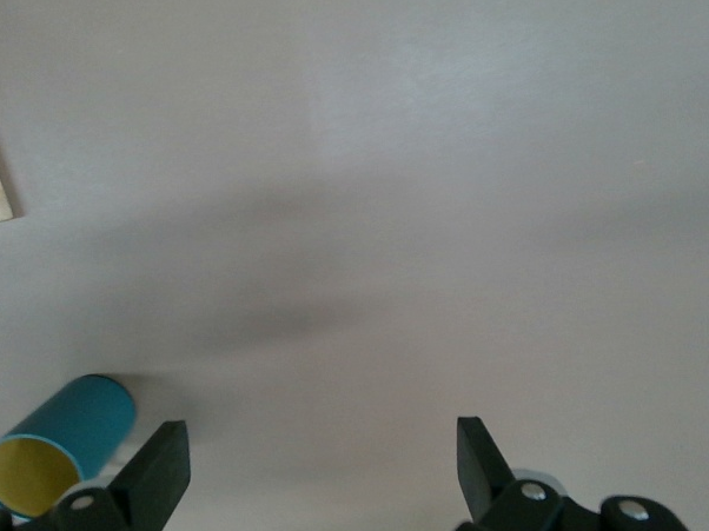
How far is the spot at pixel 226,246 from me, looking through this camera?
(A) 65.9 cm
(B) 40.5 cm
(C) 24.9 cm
(B)

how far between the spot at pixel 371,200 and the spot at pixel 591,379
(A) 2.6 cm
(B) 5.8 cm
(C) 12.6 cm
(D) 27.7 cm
(D)

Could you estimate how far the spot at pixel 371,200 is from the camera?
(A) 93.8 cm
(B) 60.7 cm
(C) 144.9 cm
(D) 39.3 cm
(D)

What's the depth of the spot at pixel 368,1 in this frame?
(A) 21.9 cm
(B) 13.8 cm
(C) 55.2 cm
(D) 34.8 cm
(D)

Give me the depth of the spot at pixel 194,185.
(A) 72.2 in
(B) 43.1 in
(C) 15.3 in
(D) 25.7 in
(C)

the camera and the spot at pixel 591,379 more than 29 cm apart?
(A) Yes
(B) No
(A)

